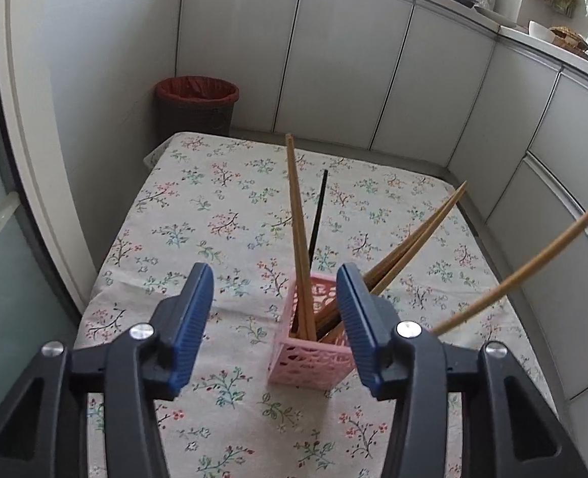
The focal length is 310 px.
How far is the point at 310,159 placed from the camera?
1.939ft

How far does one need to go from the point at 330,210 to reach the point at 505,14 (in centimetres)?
156.3

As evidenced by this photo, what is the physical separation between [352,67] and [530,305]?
1.001 meters

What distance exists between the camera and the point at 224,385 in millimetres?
277

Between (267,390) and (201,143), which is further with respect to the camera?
(201,143)

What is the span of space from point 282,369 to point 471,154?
1.206m

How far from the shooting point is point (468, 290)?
432 mm

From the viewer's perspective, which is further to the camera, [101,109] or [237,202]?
[101,109]

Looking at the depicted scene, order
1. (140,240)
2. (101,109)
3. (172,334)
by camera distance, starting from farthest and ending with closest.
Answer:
1. (101,109)
2. (140,240)
3. (172,334)

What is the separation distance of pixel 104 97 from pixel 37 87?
0.396 meters

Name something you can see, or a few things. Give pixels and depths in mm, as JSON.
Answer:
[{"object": "floral tablecloth", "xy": [207, 189], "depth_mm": 468}, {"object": "pink basket", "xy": [313, 356], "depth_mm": 241}, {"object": "black stick", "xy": [319, 214], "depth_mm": 470}]

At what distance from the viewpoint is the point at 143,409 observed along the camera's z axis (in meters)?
0.054

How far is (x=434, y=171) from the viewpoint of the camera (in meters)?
1.296

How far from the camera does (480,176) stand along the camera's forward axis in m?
1.049

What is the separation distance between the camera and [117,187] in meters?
0.685

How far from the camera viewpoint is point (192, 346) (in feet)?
0.282

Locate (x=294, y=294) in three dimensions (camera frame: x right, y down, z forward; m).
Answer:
(0.000, 0.046, 0.258)

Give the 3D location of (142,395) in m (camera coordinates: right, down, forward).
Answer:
(-0.033, 0.036, 0.058)
